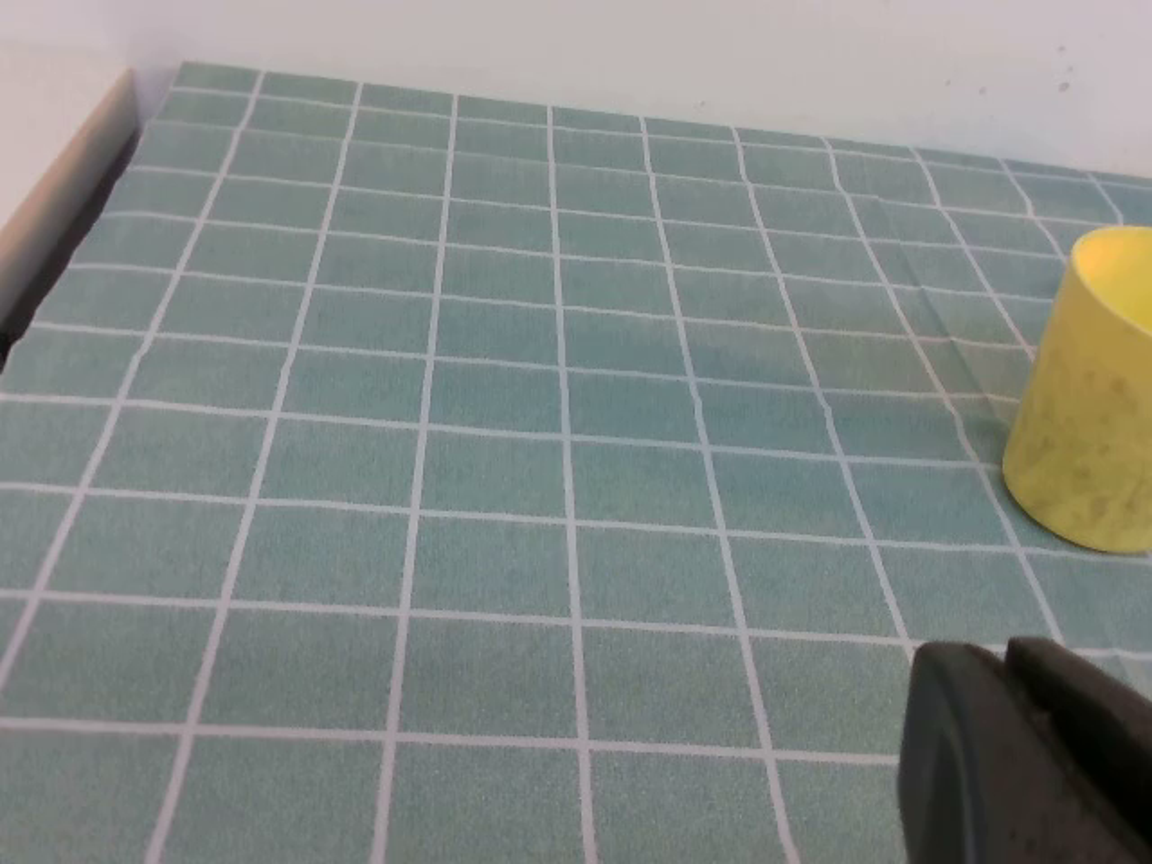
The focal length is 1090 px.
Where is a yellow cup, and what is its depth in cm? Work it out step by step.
Pixel: (1093, 411)
Endpoints: (1077, 240), (1077, 544)
Size in pixels = 544 − 240 = 304 px
True size ≈ 9.7 cm
Depth = focal length × true size / size in pixels = 1090 × 9.7 / 304 = 34.8 cm
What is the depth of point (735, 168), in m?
0.54
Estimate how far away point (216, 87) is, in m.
0.54
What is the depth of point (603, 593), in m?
0.32
